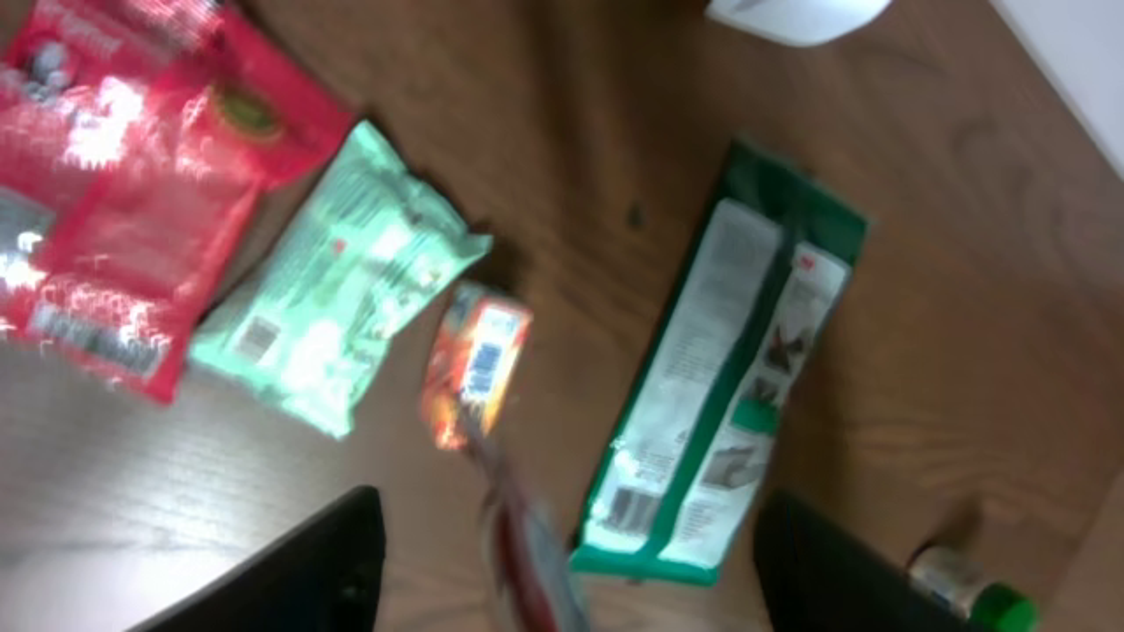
(1) Which border of the image, left or right, is farther from the green lid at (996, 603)?
Solution: left
(2) If this photo were cropped to just its right half, would most of the green lid survive the crop?
Solution: yes
